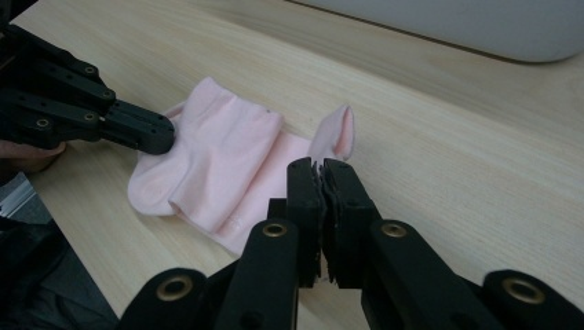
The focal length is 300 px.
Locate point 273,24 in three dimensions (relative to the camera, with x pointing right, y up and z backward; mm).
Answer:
(-16, 121, -257)

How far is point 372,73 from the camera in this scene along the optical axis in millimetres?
206

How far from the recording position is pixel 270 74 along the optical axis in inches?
9.01

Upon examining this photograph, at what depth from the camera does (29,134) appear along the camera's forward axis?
6.73 inches

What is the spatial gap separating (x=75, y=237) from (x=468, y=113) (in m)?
0.265

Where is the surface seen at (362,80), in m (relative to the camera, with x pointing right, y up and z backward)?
(0.049, 0.058, -0.205)

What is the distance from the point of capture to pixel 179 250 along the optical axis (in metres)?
0.179

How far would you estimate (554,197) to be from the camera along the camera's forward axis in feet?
0.471

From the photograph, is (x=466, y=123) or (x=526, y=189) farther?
(x=466, y=123)

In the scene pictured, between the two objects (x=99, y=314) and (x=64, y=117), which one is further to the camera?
(x=99, y=314)

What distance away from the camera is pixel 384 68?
20.5 centimetres

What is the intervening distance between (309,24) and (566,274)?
226mm

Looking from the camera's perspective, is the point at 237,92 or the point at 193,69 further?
the point at 193,69

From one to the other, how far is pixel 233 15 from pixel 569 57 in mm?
252

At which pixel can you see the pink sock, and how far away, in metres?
(221, 165), 0.183 metres

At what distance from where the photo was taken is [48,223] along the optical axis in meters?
0.249

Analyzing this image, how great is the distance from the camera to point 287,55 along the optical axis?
0.770ft

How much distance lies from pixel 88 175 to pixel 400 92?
0.233 metres
